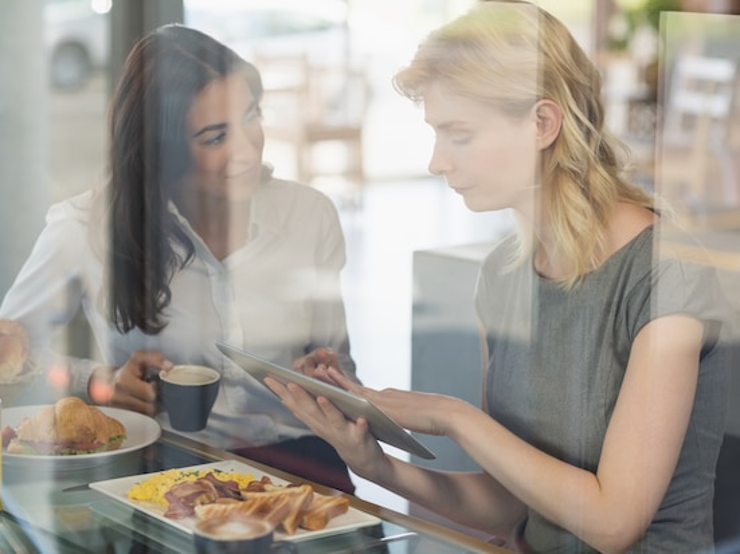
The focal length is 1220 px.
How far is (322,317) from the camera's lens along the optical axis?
148cm

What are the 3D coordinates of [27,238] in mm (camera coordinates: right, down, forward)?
(-501, -57, 1781)

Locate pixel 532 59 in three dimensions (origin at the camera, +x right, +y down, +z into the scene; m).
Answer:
(0.16, -0.21, 1.20)

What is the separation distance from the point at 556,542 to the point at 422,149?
437 mm

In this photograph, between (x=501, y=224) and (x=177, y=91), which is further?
(x=177, y=91)

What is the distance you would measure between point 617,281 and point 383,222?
27cm

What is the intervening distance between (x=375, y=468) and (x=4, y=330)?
657 mm

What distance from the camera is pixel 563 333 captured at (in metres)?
1.26

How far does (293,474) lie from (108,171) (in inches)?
20.9

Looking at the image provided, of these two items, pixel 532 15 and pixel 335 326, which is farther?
pixel 335 326

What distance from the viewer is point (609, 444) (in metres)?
1.23

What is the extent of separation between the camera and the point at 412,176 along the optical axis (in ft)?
4.25

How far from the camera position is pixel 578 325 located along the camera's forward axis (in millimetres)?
1249

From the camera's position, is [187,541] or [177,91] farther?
[177,91]

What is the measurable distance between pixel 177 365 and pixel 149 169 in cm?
27

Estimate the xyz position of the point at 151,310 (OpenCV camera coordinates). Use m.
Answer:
(-0.30, 0.05, 1.67)

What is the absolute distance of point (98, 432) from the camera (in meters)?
1.43

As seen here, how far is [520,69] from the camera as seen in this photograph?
122 cm

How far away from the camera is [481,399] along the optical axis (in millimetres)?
1313

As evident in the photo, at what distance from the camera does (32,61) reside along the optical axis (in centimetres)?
175

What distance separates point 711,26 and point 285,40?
523mm
